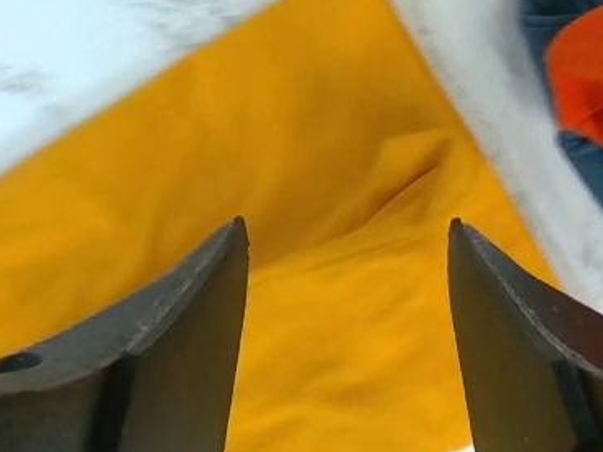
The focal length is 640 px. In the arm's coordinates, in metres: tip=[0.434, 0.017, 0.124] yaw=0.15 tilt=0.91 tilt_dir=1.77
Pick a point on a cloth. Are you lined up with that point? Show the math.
Cloth: at (349, 163)
Where the gripper would land if lowered vertically: (364, 214)
Error right in the image ≈ -0.006 m
Error up in the image ≈ 0.019 m
Image right, in the arm's axes = (cos(yaw), sin(yaw)) = (cos(0.15), sin(0.15)) = (0.989, 0.149)
Image up, in the arm's axes = (-sin(yaw), cos(yaw)) = (-0.149, 0.989)
Move = error right · image right + error up · image up = -0.006 · (0.989, 0.149) + 0.019 · (-0.149, 0.989) = (-0.009, 0.018) m
Target = tip + move = (0.434, 0.017) + (-0.009, 0.018) = (0.425, 0.035) m
Distance to move = √((-0.009)² + 0.018²) = 0.02012 m
Lined up (within 0.02 m)? 0.02012 ≥ 0.02, so no
